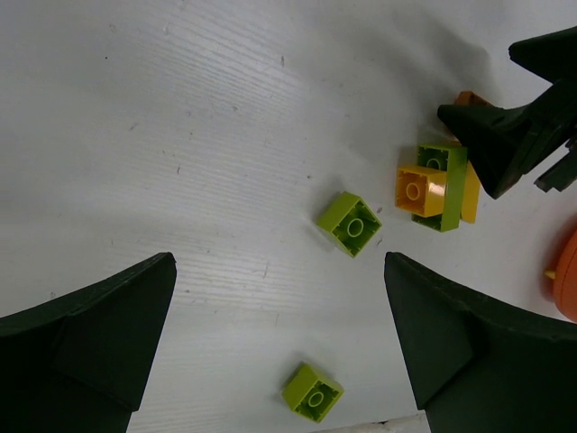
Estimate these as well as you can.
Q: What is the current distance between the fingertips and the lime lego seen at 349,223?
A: 0.098 m
